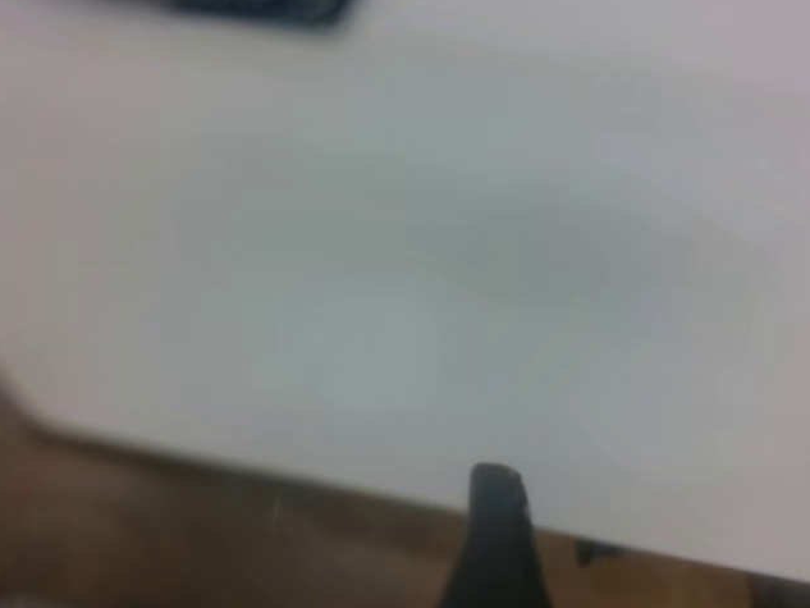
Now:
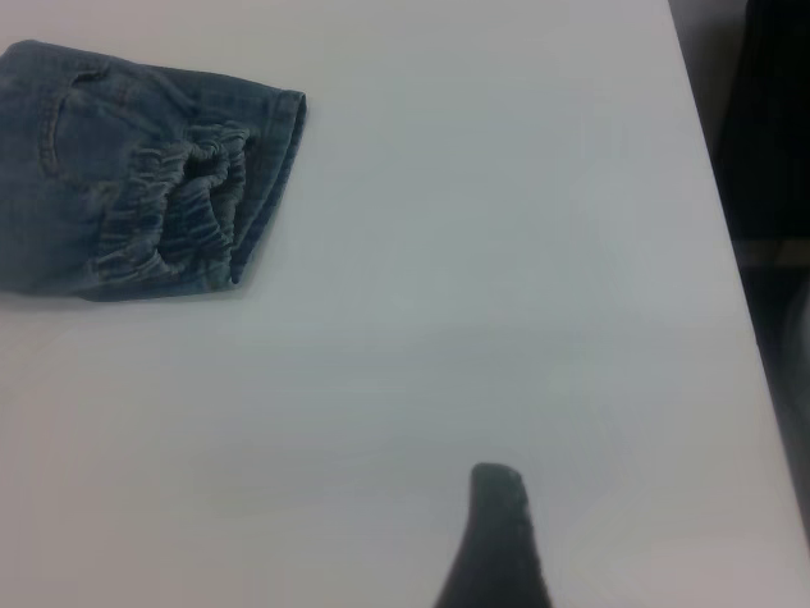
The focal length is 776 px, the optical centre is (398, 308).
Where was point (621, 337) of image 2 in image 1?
[742, 174]
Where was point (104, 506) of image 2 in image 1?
[152, 263]
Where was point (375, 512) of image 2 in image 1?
[432, 321]
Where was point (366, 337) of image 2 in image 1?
[452, 126]
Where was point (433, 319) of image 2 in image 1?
[531, 117]
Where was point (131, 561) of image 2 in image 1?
[177, 324]
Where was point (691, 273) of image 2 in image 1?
out of view
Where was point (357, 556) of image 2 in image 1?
[407, 361]
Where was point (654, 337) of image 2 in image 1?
[780, 181]
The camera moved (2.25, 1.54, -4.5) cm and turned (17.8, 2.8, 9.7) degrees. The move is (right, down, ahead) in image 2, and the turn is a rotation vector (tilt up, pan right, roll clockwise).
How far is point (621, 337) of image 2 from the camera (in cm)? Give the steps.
Same point in image 1: (742, 174)
Lens distortion: small
Corrected for the turn = (742, 174) rotated by (-17.8, -2.8, -9.7) degrees = (686, 365)
Disparity in x = 686 - 621 = 65 px
Pixels from centre = 686 - 398 = 288 px
Depth = (focal length * move right - pixels from centre * move ahead) / disparity = (776 * 2.25 - 288 * (-4.5)) / 65 = (1746 - (-1296)) / 65 = 3042 / 65 = 46.8 cm
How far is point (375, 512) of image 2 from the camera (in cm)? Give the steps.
Same point in image 1: (432, 321)
Lens distortion: small
Corrected for the turn = (432, 321) rotated by (-17.8, -2.8, -9.7) degrees = (418, 567)
Disparity in y = 567 - 512 = 55 px
Pixels from centre = 567 - 308 = 259 px
Depth = (focal length * move down - pixels from centre * move ahead) / disparity = (776 * 1.54 - 259 * (-4.5)) / 55 = (1195.04 - (-1165.5)) / 55 = 2360.54 / 55 = 42.9 cm
